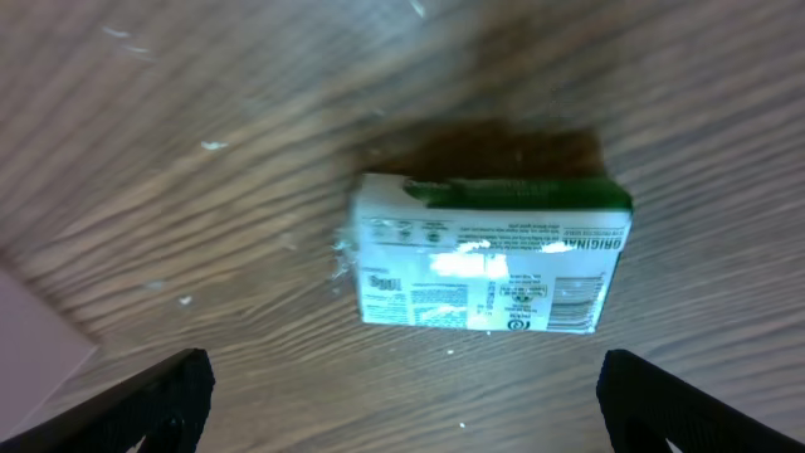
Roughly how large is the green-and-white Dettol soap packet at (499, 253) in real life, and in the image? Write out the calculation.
Physical size ≈ 8.1 cm
Edges: (358, 250), (618, 256)
Size in pixels = √((618 - 358)² + (256 - 250)²) = 260 px
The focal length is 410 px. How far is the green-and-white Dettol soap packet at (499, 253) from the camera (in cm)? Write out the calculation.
Depth = focal length × physical size / size in pixels = 410 × 8.1 / 260 = 12.8 cm
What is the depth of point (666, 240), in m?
0.151
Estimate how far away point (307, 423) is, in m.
0.239
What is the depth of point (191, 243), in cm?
18.1
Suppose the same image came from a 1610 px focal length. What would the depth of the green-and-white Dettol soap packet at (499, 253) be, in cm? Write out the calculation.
Depth = focal length × physical size / size in pixels = 1610 × 8.1 / 260 = 50.2 cm
